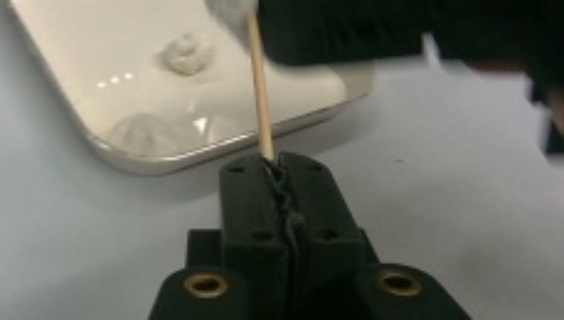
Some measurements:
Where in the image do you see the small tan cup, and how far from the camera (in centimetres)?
I can't find the small tan cup in this picture.
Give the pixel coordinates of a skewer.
[254, 35]
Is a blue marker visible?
No
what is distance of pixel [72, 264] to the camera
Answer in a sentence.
Pixel [72, 264] sits about 17.5 centimetres away.
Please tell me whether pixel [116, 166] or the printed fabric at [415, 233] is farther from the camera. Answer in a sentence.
I don't see the printed fabric anywhere in the frame.
